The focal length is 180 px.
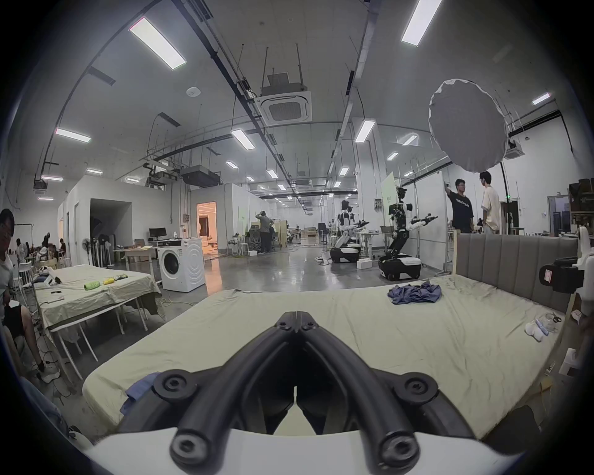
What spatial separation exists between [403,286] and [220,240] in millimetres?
7444

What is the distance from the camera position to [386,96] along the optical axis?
403.1 cm

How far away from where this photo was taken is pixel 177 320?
710 mm

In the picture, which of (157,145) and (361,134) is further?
(157,145)

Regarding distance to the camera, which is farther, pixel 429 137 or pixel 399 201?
pixel 429 137

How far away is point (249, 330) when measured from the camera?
68.7cm

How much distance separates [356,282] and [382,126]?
695.2cm

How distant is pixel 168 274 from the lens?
2.32 m

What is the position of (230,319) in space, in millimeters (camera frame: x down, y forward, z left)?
(406, 776, 332)

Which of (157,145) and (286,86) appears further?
(157,145)

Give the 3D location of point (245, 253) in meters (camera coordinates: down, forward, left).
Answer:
(0.589, 6.544, 1.991)

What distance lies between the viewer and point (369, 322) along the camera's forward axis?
695 millimetres

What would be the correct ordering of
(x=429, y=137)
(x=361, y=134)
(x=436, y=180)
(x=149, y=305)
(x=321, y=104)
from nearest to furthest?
(x=149, y=305)
(x=436, y=180)
(x=361, y=134)
(x=321, y=104)
(x=429, y=137)

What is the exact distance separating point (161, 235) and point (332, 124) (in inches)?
330.42

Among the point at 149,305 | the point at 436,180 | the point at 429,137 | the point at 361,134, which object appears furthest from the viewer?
the point at 429,137

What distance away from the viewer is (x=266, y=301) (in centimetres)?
103.7

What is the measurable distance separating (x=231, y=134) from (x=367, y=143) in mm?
5018

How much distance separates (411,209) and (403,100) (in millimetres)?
4962

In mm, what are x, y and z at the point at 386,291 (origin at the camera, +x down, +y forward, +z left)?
(354, 1041, -598)

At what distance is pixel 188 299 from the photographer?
2.07 metres

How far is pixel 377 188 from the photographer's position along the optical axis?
5.99 meters

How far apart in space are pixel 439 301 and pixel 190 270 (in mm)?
3034

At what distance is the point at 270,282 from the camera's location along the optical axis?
3024mm
